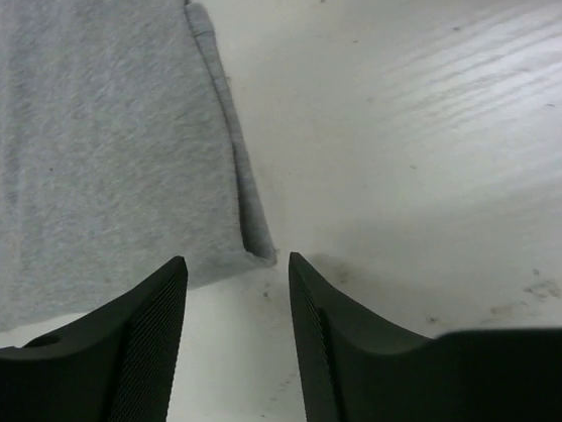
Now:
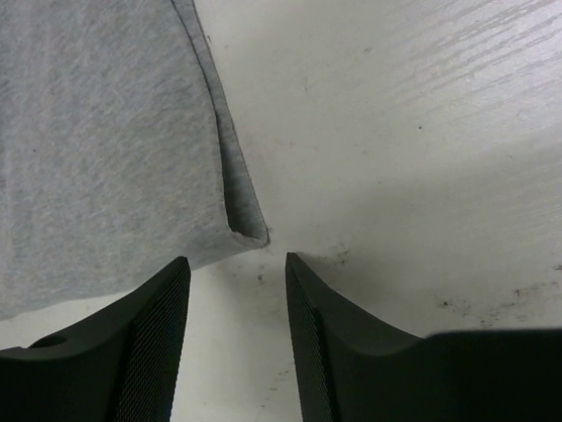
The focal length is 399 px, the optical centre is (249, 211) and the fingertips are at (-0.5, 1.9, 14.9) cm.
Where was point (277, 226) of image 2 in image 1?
[284, 248]
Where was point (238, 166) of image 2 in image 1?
[251, 193]
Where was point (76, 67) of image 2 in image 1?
[100, 96]
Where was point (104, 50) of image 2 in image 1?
[129, 83]
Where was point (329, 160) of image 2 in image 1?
[333, 191]
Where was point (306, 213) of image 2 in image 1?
[311, 237]
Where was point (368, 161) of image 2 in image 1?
[369, 193]
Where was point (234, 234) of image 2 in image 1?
[247, 254]
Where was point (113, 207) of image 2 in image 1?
[128, 225]
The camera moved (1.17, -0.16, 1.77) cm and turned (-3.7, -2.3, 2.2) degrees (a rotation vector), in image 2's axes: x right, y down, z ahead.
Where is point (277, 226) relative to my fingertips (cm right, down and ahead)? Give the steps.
Same point in image 1: (284, 248)
Lens distortion: small
With the camera's turn undone = (284, 248) rotated by (3.7, 2.3, -2.2) degrees = (301, 221)
Shift in x = 301 − 277 = 24 px
Pixels from centre = 301 − 249 = 52 px
Depth = (focal length × move right − pixels from centre × move ahead) / shift = (399 × 1.17 − 52 × 1.77) / 24 = (466.83 − 92.04) / 24 = 374.79 / 24 = 15.6 cm
Right of the camera = (x − centre x) × depth / focal length = (277 − 249) × 15.6 / 399 = 1.1 cm
Down from the camera = (y − centre y) × depth / focal length = (226 − 211) × 15.6 / 399 = 0.6 cm
From the fingertips = (right, down, depth) − fingertips = (1.1, 0.6, 15.6) − (-0.5, 1.9, 14.9) = (1.6, -1.3, 0.7) cm
If I closed now, would that point be between the fingertips? maybe
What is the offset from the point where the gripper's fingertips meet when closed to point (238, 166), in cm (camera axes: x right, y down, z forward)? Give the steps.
Same point in image 1: (251, 193)
Lens distortion: small
With the camera's turn undone = (251, 193) rotated by (3.7, 2.3, -2.2) degrees = (266, 167)
Shift in x = 266 − 238 = 28 px
Pixels from centre = 266 − 249 = 17 px
Depth = (focal length × move right − pixels from centre × move ahead) / shift = (399 × 1.17 − 17 × 1.77) / 28 = (466.83 − 30.09) / 28 = 436.74 / 28 = 15.6 cm
Right of the camera = (x − centre x) × depth / focal length = (238 − 249) × 15.6 / 399 = -0.4 cm
Down from the camera = (y − centre y) × depth / focal length = (166 − 211) × 15.6 / 399 = -1.8 cm
From the fingertips = (right, down, depth) − fingertips = (-0.4, -1.8, 15.6) − (-0.5, 1.9, 14.9) = (0.1, -3.7, 0.7) cm
If I closed now, would that point be between the fingertips? no
